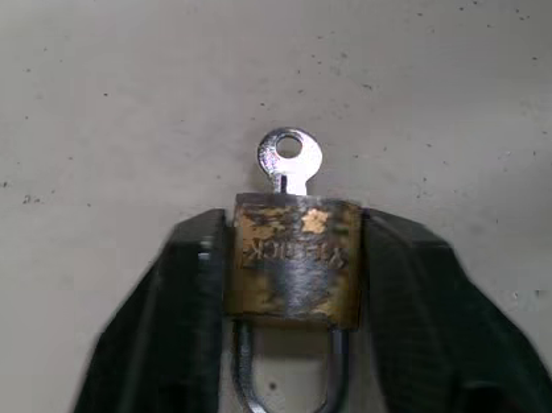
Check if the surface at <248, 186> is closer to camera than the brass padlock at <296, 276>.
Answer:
nope
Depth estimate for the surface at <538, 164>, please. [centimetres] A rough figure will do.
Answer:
about 11 cm
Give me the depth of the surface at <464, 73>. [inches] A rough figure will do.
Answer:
about 5 in
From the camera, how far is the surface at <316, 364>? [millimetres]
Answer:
about 95 mm
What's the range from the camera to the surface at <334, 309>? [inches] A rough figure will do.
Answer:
about 4 in
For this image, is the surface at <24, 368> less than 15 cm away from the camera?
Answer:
yep
